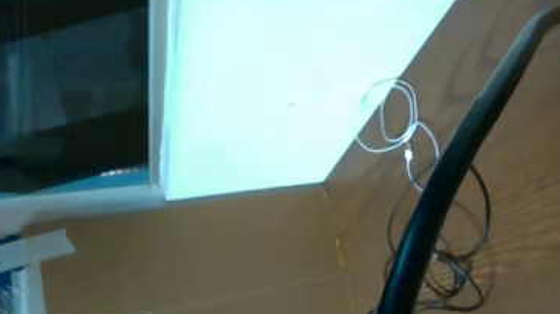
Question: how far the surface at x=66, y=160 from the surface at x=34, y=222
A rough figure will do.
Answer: 131 mm

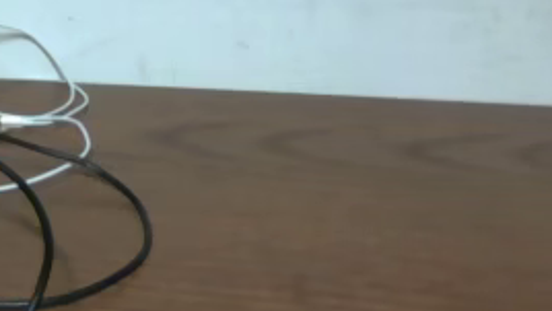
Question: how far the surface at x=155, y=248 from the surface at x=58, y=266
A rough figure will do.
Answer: 58 mm

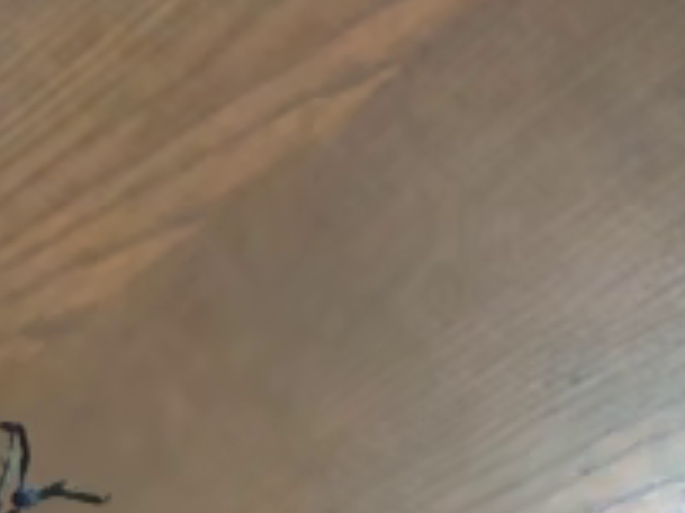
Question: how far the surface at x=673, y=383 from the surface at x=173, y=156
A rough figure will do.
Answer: 214 mm

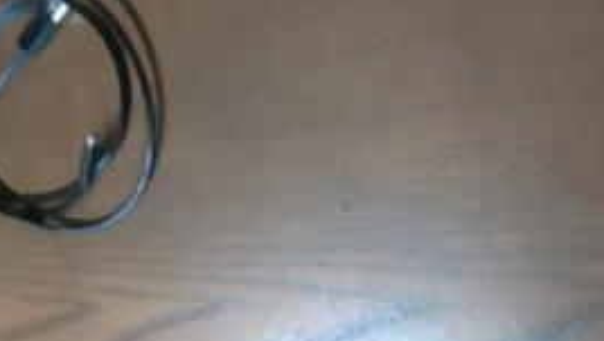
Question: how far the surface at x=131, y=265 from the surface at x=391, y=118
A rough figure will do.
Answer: 167 mm

